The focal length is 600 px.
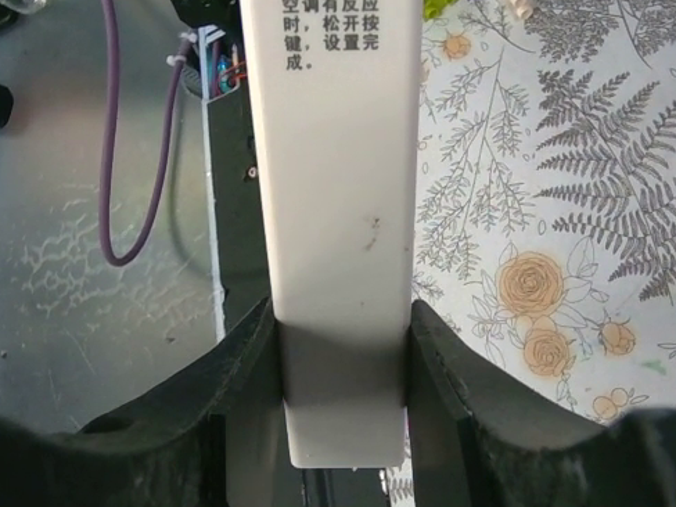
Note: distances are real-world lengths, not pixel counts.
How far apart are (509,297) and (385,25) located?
299 mm

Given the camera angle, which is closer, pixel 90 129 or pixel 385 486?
pixel 385 486

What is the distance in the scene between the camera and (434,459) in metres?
0.097

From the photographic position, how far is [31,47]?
0.688 m

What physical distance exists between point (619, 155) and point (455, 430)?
32.2cm

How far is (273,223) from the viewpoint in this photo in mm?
112

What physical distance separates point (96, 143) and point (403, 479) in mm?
434

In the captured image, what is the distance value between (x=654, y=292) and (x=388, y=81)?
28.8cm

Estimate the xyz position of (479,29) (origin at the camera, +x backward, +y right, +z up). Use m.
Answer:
(-0.407, 0.098, 0.155)

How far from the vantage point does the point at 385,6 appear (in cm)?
9.1

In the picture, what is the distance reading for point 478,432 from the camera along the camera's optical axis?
0.229 ft

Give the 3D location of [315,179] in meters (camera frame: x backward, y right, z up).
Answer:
(-0.107, -0.004, 0.013)

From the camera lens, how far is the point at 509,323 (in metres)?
0.365

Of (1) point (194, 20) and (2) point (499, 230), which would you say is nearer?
(2) point (499, 230)

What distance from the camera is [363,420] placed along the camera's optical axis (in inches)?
5.55

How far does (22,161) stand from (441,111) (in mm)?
480

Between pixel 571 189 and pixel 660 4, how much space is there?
12.2cm

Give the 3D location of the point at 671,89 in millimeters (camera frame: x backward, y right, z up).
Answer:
(-339, 193, 95)

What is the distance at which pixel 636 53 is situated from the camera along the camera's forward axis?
35.2 centimetres

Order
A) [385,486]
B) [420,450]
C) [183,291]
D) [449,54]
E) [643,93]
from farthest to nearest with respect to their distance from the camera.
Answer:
[183,291] > [449,54] > [385,486] > [643,93] > [420,450]

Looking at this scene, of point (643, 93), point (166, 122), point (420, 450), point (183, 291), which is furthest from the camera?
point (166, 122)

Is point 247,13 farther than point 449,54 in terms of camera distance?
No

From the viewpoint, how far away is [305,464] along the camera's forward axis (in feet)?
0.494
